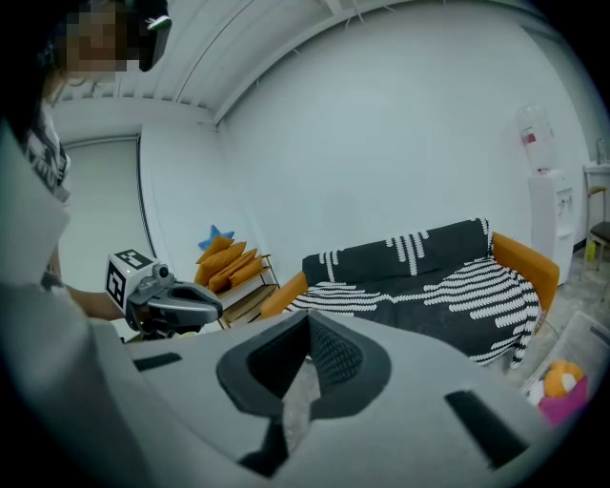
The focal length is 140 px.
(1) How far away from the viewer does point (287, 151) sit, in metres? Digits only.
Solution: 1.24
(2) Report the depth value at point (215, 221). In metres, please. Digits only.
Solution: 1.39
(3) I'd like the distance from the camera to point (239, 214). In metres, please. Digits only.
Solution: 1.64
(4) Distance from camera: which is greater, point (417, 196) or point (204, 177)?
Solution: point (204, 177)
(5) what is distance of point (366, 268) to the camera
In metres, please. Digits only.
Solution: 1.09
(6) Depth to point (270, 294), please. In metres, please. Digits only.
Solution: 1.41
(7) Let me check the distance from point (287, 151) to point (239, 214). In metres, please. Digits only.
Solution: 0.92
